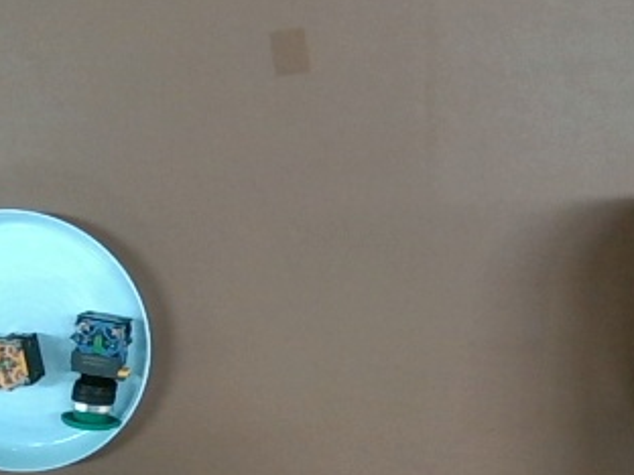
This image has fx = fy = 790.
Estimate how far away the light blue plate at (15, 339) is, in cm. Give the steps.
Physical span ~ 18.4 cm
Edge pixels: (15, 212), (15, 469)
Span in pixels = 469 - 212 = 257 px
Depth = focal length * physical span / span in pixels = 790 * 18.4 / 257 = 56.6 cm
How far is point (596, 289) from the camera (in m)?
0.567
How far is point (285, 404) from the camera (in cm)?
57.5
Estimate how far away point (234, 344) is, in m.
0.567
